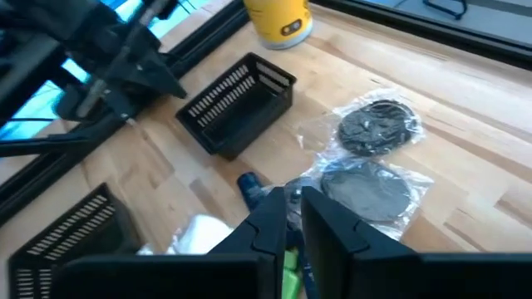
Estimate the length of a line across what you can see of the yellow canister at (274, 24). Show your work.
Real span ≈ 10.3 cm
Opposite edges: (254, 24), (312, 24)
Span in pixels = 312 − 254 = 58 px
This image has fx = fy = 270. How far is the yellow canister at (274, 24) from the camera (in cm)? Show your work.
Depth = focal length × real span ÷ span in pixels = 270 × 10.3 ÷ 58 = 47.9 cm
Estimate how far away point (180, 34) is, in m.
0.617
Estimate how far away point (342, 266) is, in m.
0.063
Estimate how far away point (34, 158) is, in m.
0.528
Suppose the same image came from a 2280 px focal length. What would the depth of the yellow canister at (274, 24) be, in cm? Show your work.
Depth = focal length × real span ÷ span in pixels = 2280 × 10.3 ÷ 58 = 404.9 cm
